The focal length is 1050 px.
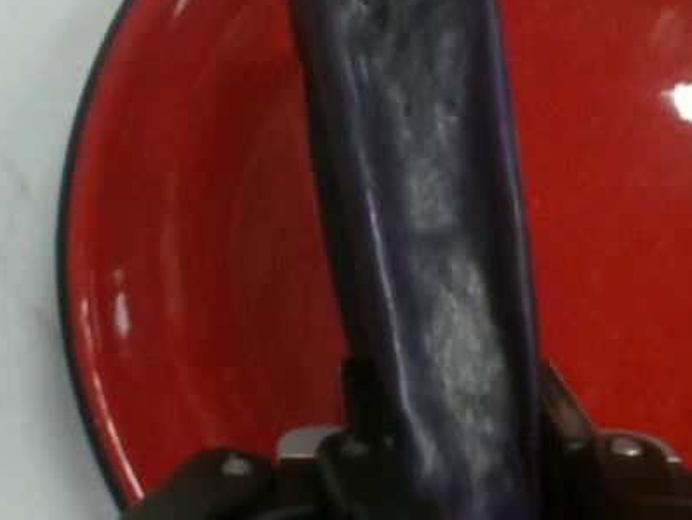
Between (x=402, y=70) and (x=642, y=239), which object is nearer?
(x=402, y=70)

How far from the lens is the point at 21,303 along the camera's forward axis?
0.926 feet

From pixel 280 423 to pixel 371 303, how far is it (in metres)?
0.115

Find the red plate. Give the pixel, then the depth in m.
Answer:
[638,246], 0.272 m

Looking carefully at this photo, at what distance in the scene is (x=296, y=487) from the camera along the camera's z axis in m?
0.140

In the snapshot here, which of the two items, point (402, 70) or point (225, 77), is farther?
point (225, 77)

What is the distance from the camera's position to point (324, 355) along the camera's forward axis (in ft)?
0.886

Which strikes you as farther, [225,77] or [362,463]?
[225,77]

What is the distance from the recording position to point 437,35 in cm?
16.6

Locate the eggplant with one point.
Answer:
(419, 213)

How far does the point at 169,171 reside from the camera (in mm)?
267

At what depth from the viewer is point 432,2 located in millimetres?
166

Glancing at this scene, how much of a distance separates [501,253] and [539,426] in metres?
0.027

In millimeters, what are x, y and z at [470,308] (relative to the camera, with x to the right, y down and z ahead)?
(19, 7, 162)

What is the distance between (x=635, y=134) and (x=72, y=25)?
15.6 cm

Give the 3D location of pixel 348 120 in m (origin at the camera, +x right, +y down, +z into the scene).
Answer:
(0.000, -0.021, 0.161)

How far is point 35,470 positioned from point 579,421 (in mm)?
167

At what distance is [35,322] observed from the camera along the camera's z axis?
281mm

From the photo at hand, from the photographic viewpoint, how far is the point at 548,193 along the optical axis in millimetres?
274
